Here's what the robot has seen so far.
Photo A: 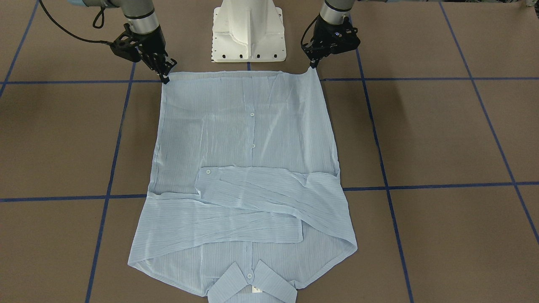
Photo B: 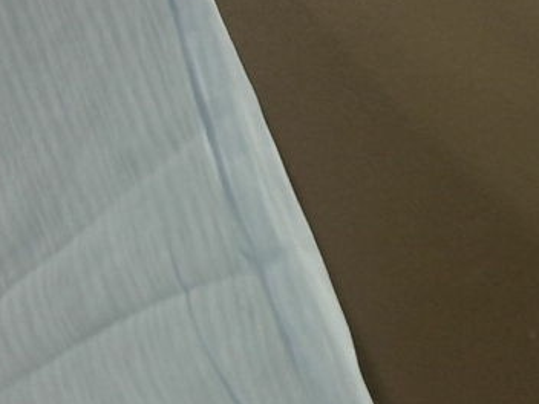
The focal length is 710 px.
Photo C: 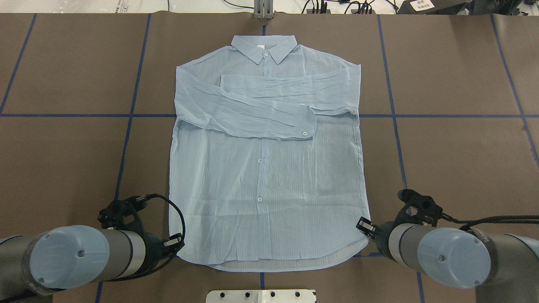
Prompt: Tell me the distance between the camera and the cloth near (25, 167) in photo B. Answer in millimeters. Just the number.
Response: 248

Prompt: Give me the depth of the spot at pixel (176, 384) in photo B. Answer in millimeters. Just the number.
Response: 231

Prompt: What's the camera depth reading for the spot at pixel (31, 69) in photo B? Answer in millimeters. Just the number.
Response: 251

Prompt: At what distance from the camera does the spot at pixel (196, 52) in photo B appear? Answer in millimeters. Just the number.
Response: 236

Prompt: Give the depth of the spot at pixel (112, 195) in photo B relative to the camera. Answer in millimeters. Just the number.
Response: 240

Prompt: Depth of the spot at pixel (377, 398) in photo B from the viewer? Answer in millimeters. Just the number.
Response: 217

